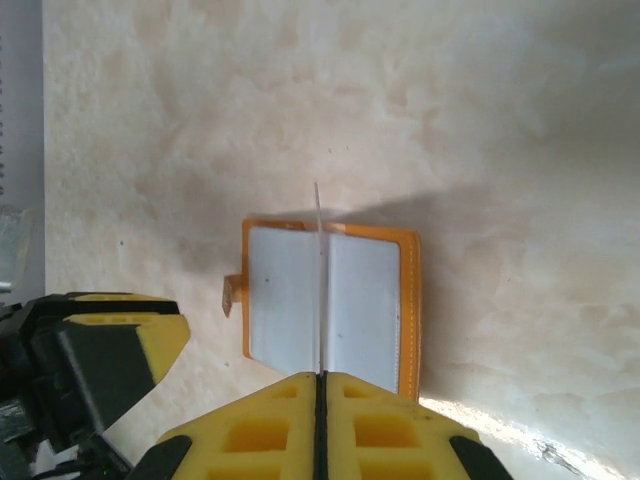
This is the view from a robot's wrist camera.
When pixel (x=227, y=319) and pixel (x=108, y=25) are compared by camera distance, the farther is pixel (x=108, y=25).
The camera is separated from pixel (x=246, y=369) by thirty centimetres.
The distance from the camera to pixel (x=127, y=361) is twenty-one centimetres.
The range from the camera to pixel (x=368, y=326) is twenty-one centimetres.
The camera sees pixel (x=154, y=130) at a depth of thirty-seven centimetres.
